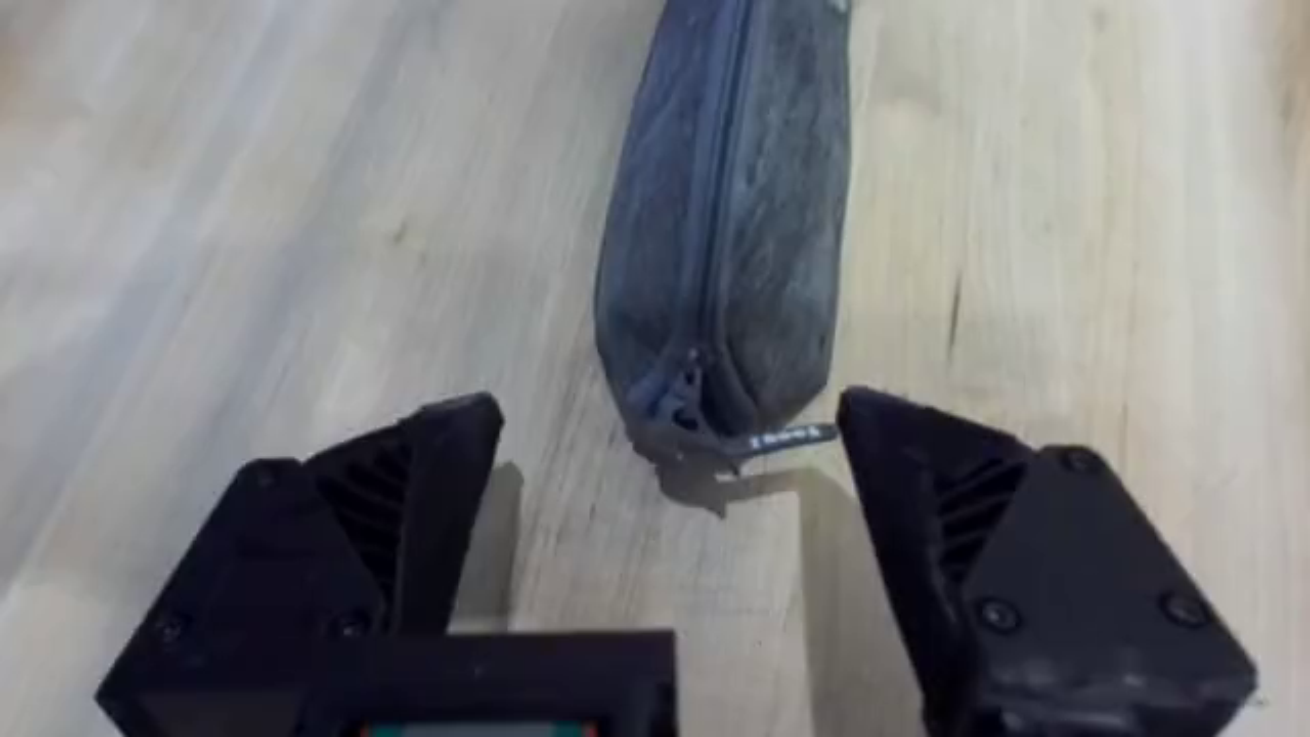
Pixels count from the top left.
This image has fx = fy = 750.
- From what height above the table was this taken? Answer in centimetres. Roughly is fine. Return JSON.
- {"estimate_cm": 25}
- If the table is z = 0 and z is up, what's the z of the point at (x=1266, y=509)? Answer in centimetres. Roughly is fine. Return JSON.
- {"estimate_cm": 0}
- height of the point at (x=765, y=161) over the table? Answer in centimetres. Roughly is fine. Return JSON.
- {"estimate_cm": 8}
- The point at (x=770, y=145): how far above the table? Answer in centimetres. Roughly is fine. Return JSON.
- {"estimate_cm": 8}
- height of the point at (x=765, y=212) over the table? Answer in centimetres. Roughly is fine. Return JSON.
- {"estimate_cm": 8}
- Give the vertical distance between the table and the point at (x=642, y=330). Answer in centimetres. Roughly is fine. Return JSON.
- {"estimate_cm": 5}
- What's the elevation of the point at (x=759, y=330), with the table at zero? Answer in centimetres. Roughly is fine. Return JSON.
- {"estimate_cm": 6}
